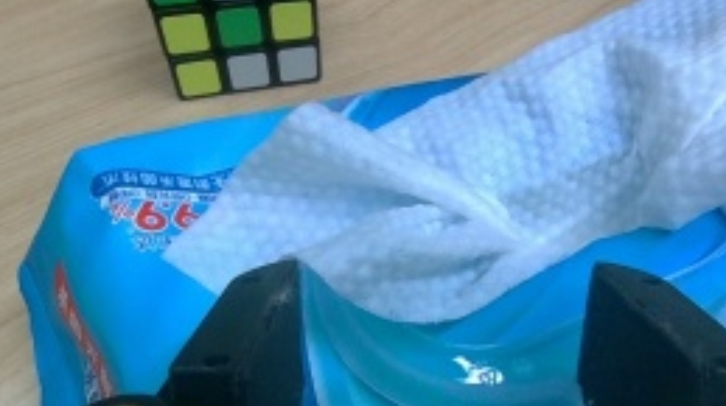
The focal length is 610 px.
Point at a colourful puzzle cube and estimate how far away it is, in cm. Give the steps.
Position in the image: (231, 4)
Edge pixels: (157, 27), (316, 16)
Apparent span = sqrt((316 - 157)**2 + (27 - 16)**2) = 159 px
Actual span ~ 5.5 cm
Depth = focal length * actual span / apparent span = 610 * 5.5 / 159 = 21.1 cm
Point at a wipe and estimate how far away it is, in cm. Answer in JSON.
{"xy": [648, 119], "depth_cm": 13.8}
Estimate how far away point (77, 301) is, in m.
0.129
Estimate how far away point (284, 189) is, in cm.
12.6
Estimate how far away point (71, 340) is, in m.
0.134
